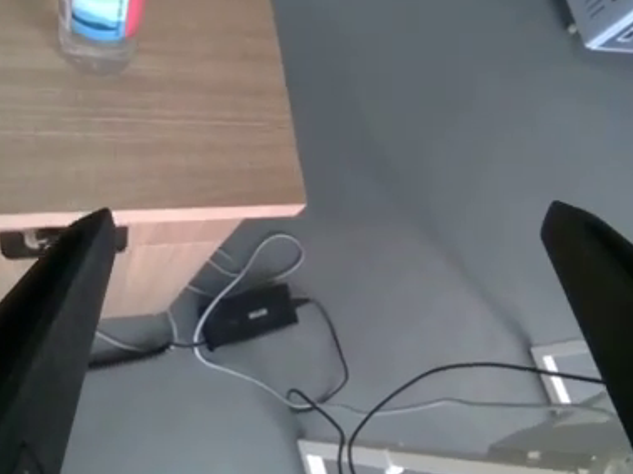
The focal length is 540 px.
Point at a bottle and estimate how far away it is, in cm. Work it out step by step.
Location: (97, 12)
Endpoints: (60, 14), (141, 14)
Apparent span = 141 − 60 = 81 px
Actual span ≈ 5.5 cm
Distance = focal length × actual span ÷ apparent span = 540 × 5.5 ÷ 81 = 36.7 cm
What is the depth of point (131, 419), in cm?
105.6
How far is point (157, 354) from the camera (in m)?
1.10
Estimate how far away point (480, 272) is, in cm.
150.3
